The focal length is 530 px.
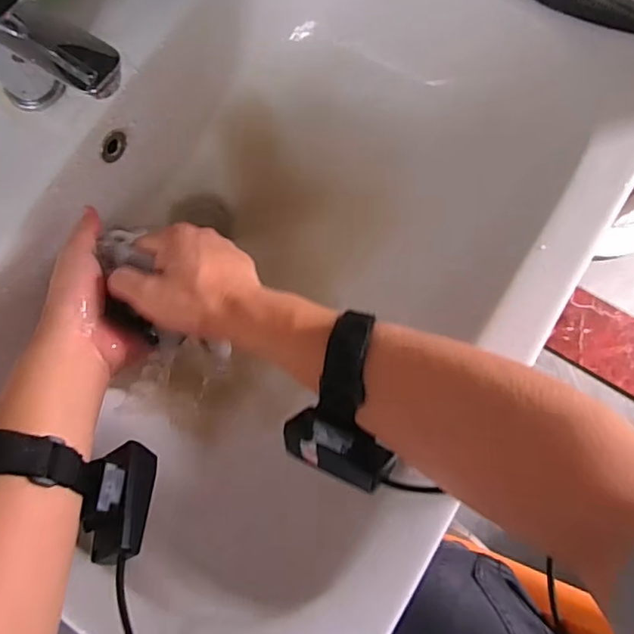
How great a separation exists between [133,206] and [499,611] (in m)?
0.454

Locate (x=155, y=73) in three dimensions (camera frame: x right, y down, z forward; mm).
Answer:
(-142, -214, 437)

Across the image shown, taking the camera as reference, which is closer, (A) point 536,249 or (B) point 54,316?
(B) point 54,316

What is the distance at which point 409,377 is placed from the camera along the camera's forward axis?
0.298m

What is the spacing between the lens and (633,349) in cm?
120.6

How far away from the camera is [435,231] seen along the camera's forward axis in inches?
19.41

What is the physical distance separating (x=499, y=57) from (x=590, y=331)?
0.910 m

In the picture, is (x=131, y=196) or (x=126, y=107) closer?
(x=126, y=107)

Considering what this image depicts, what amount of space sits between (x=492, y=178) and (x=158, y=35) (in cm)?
31.1

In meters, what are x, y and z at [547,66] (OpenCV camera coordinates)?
(0.178, -0.198, 0.427)

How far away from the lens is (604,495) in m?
0.249

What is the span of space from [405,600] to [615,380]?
3.334 feet

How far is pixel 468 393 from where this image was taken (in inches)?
11.21

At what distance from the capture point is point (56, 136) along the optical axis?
41.3cm

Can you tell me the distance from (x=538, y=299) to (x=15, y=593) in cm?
36.2

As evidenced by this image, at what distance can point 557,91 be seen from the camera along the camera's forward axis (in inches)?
16.80

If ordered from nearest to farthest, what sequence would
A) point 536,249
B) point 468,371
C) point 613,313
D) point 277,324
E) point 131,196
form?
point 468,371
point 277,324
point 536,249
point 131,196
point 613,313

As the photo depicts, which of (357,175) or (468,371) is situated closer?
(468,371)

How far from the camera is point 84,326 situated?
0.353 meters

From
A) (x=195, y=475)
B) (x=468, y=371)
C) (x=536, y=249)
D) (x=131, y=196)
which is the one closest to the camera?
(x=468, y=371)

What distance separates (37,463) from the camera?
285 mm

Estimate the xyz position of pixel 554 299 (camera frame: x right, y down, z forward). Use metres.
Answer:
(0.162, -0.014, 0.388)

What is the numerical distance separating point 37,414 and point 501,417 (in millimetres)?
259
